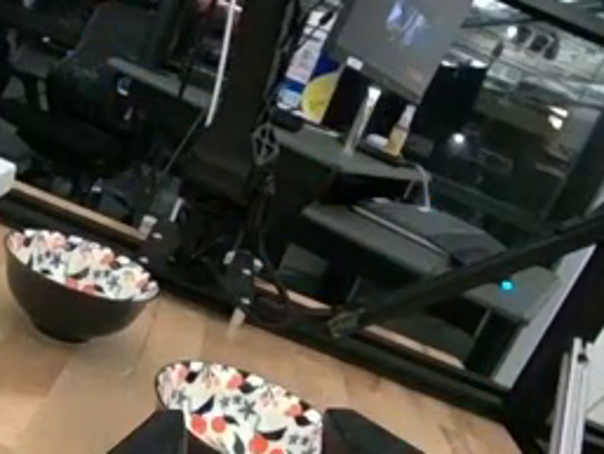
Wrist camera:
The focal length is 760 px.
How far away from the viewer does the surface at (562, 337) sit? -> ~819 mm
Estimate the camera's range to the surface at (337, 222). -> ~1218 mm
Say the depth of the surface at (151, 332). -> ~633 mm
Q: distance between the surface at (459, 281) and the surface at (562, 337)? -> ~115 mm
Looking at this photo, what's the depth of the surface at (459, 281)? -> ~830 mm
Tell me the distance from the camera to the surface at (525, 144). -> ~3320 mm
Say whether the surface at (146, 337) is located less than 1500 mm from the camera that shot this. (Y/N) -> Y
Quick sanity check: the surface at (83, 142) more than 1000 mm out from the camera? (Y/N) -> Y
